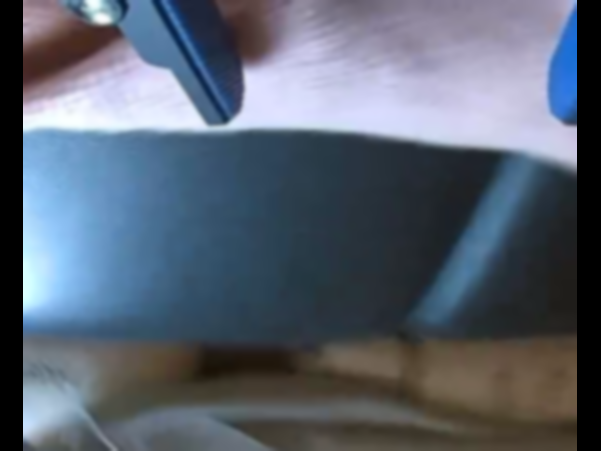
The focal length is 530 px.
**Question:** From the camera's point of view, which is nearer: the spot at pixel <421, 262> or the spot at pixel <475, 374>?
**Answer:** the spot at pixel <421, 262>

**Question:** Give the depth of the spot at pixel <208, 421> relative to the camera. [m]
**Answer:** around 0.477 metres

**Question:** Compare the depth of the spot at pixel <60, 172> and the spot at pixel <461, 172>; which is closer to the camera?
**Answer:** the spot at pixel <60, 172>

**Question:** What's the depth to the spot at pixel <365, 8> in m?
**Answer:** around 0.143 metres

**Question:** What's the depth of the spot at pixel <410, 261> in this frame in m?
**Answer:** around 0.274 metres

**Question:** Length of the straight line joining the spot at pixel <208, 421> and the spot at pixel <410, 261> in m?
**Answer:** around 0.302 metres

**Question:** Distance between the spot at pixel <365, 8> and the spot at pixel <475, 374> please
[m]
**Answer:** around 0.503 metres

